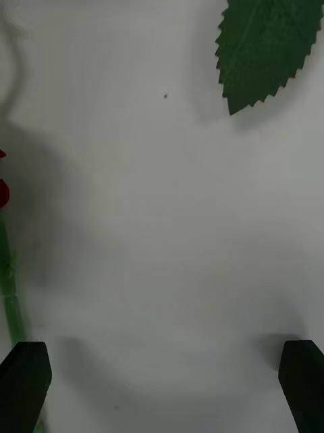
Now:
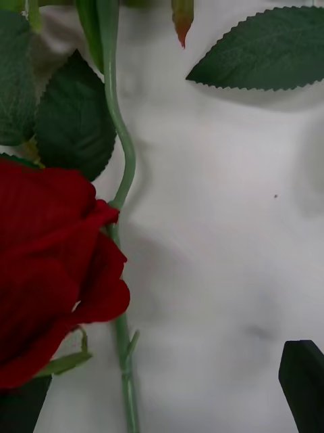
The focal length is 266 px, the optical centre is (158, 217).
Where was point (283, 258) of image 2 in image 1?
[171, 171]
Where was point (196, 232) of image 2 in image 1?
[76, 140]
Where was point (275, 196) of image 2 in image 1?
[165, 96]
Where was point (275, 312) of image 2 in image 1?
[163, 234]
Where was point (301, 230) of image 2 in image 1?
[192, 137]
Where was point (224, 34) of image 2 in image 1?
out of view
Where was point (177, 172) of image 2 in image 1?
[53, 66]
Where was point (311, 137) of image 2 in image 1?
[207, 16]
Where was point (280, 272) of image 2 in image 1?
[168, 188]
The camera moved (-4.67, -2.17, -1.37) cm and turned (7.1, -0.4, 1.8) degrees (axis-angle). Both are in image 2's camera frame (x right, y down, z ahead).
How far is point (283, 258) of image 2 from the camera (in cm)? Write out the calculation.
Same point in image 1: (171, 171)
Lens distortion: small
Without the rotation = (171, 171) rotated by (-7.1, 0.4, -1.8) degrees = (172, 204)
Disparity in x = 172 - 283 = -111 px
Pixels from centre = 172 - 158 = 14 px
Depth = (focal length × move right - pixels from centre × move ahead) / disparity = (266 × (-4.67) - 14 × (-1.37)) / (-111) = (-1242.22 - (-19.18)) / (-111) = -1223.04 / (-111) = 11.0 cm
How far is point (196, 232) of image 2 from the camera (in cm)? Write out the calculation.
Same point in image 1: (76, 140)
Lens distortion: small
Without the rotation = (76, 140) rotated by (-7.1, 0.4, -1.8) degrees = (78, 177)
Disparity in x = 78 - 196 = -118 px
Pixels from centre = 78 - 158 = -80 px
Depth = (focal length × move right - pixels from centre × move ahead) / disparity = (266 × (-4.67) - (-80) × (-1.37)) / (-118) = (-1242.22 - 109.6) / (-118) = -1351.82 / (-118) = 11.5 cm
